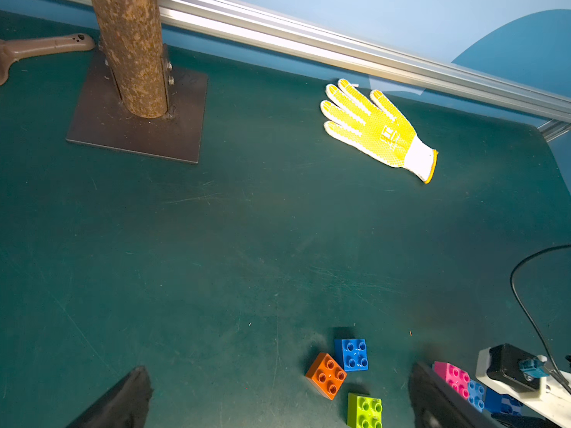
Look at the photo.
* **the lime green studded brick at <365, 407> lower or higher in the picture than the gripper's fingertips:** lower
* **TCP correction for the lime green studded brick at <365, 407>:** right by 0.093 meters, down by 0.214 meters
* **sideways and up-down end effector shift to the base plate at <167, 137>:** left by 0.144 meters, up by 0.022 meters
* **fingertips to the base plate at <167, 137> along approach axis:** 0.274 meters
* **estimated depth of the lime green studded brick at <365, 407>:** 0.281 meters
